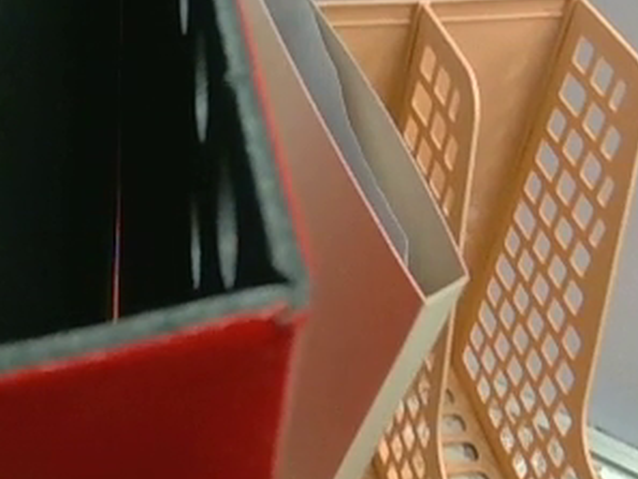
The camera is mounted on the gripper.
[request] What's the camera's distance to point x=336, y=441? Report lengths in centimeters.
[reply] Roughly 31.5cm.
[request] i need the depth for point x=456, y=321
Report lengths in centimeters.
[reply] 64.1cm from the camera.
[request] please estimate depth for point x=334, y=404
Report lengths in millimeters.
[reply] Estimated at 313mm.
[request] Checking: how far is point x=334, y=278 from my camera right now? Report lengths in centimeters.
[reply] Roughly 31.0cm from the viewpoint.
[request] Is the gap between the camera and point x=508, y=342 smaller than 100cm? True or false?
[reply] true
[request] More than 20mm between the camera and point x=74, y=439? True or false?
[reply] true
